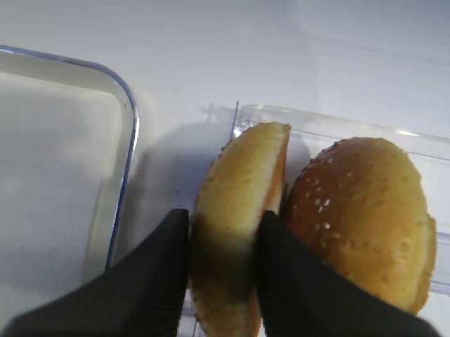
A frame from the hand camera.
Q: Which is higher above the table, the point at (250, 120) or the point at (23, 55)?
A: the point at (23, 55)
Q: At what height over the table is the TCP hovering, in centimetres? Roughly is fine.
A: 8 centimeters
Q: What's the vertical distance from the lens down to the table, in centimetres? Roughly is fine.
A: 20 centimeters
